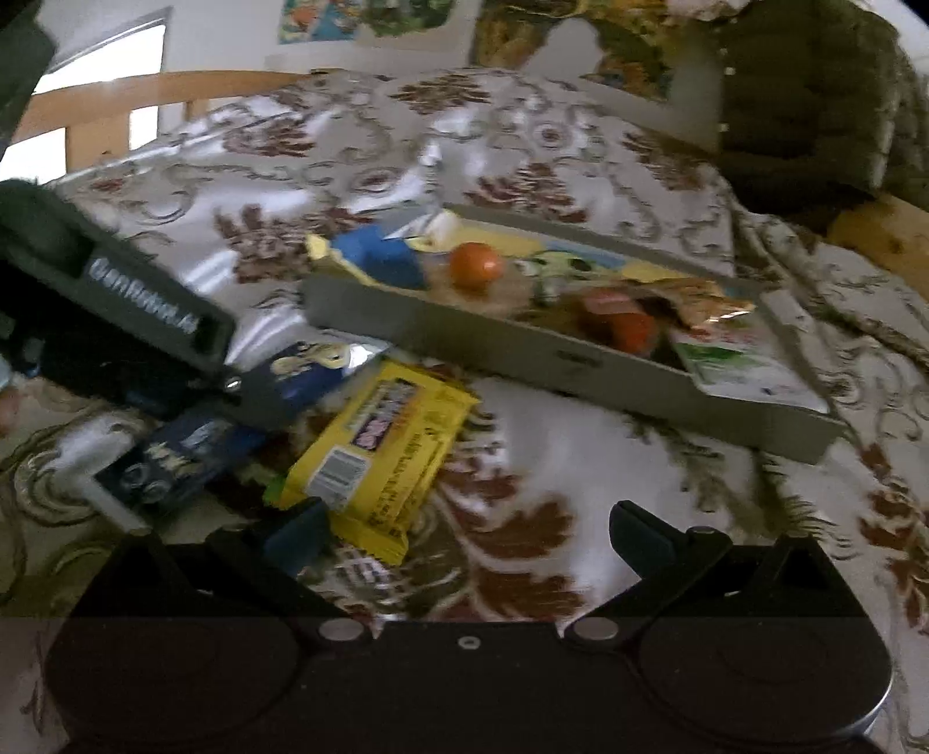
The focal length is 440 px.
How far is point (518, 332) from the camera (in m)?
0.226
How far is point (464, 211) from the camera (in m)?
0.437
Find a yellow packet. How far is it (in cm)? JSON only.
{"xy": [372, 467], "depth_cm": 17.3}
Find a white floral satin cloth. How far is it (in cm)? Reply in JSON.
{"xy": [220, 200], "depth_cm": 31.1}
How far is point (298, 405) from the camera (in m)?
0.186
